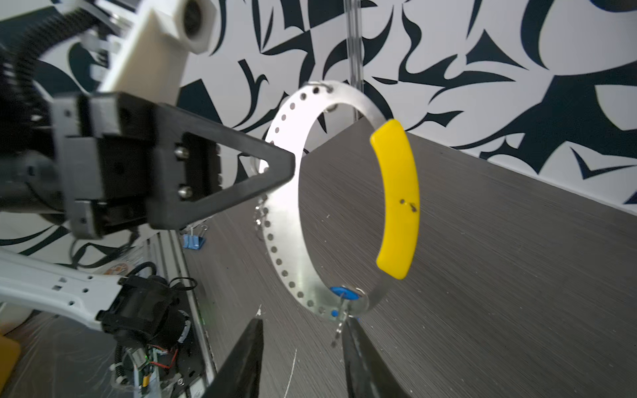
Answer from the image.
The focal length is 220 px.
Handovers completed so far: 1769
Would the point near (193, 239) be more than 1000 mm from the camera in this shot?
no
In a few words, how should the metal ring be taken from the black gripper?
Support it before opening the gripper
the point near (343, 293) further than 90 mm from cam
yes
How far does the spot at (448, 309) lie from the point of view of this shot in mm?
353 mm
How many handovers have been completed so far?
So far, 1769 handovers have been completed.
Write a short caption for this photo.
A robot gripper holds up a metal ring above a dark table, with a boldly patterned wall behind.
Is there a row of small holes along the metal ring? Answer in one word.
Yes
